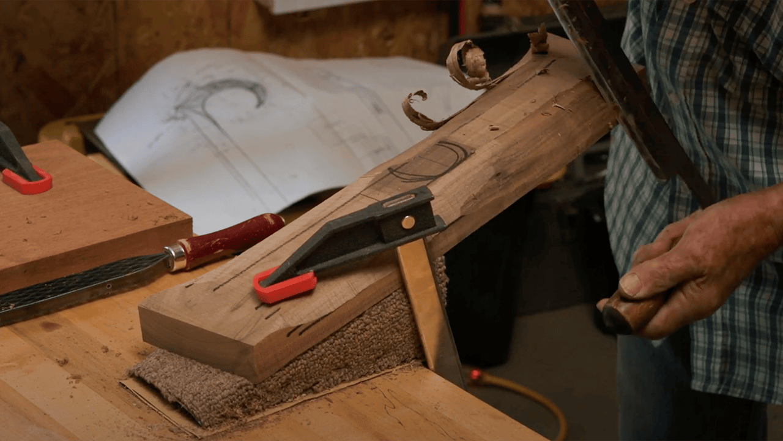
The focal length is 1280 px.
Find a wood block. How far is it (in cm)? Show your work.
Pixel: (444, 165)
Opposite edges: (181, 354), (593, 87)
Apparent span = sqrt((593 - 181)^2 + (354 - 87)^2) = 491 px
Real span: about 45.7 cm
Distance from the camera = focal length * real span / apparent span = 1280 * 45.7 / 491 = 119.1 cm
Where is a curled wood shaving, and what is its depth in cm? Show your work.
Pixel: (459, 75)
Opposite edges: (411, 120), (483, 56)
Apparent span = sqrt((483 - 411)^2 + (120 - 56)^2) = 96 px
Real span: about 9.9 cm
Distance from the camera = focal length * real span / apparent span = 1280 * 9.9 / 96 = 132.0 cm
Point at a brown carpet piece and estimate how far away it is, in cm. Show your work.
Pixel: (302, 373)
Opposite edges: (166, 399), (443, 300)
Apparent span = sqrt((443 - 166)^2 + (399 - 300)^2) = 294 px
Real span: about 25.4 cm
Distance from the camera = focal length * real span / apparent span = 1280 * 25.4 / 294 = 110.6 cm
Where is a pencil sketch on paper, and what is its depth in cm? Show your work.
Pixel: (268, 130)
Opposite edges: (105, 142), (474, 95)
Apparent span = sqrt((474 - 105)^2 + (142 - 95)^2) = 372 px
Real span: about 54.2 cm
Distance from the camera = focal length * real span / apparent span = 1280 * 54.2 / 372 = 186.5 cm
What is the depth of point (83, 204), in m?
1.329
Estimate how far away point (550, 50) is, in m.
1.353
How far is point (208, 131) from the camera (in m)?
1.843
